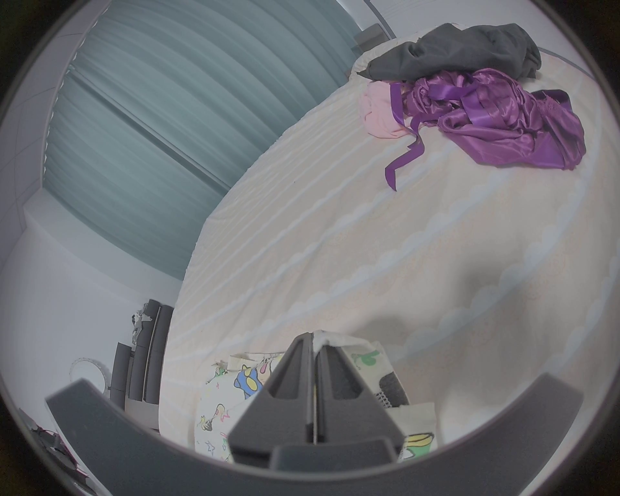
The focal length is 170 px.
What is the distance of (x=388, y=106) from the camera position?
21.2 cm

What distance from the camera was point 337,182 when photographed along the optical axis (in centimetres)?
26.7

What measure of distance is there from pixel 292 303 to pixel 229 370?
13.5cm

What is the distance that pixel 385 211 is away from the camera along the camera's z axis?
0.580ft

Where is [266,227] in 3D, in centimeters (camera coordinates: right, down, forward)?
(-9.5, -4.6, 36.2)

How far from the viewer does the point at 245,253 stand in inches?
14.51

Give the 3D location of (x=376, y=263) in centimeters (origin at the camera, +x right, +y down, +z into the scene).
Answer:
(6.5, 1.5, 15.7)

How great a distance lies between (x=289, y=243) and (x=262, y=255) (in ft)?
0.250

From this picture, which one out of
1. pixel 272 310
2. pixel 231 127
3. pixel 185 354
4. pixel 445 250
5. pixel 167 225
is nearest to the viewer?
pixel 445 250

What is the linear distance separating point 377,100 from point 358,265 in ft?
0.973

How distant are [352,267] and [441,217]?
10.2 cm

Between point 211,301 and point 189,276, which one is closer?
point 211,301

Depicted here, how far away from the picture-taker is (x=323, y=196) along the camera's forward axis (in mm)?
273

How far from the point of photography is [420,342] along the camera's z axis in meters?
0.101

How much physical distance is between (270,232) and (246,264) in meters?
0.084

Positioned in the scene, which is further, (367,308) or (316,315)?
(316,315)

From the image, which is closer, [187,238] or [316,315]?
[316,315]

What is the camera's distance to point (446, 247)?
0.119 meters

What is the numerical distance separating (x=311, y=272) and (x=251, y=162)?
1357 millimetres

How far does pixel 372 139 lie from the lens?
267 millimetres

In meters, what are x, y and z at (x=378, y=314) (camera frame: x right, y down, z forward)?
(0.059, 0.057, 0.132)

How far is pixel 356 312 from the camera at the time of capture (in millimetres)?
146

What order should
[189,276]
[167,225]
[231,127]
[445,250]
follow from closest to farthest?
[445,250] → [189,276] → [231,127] → [167,225]
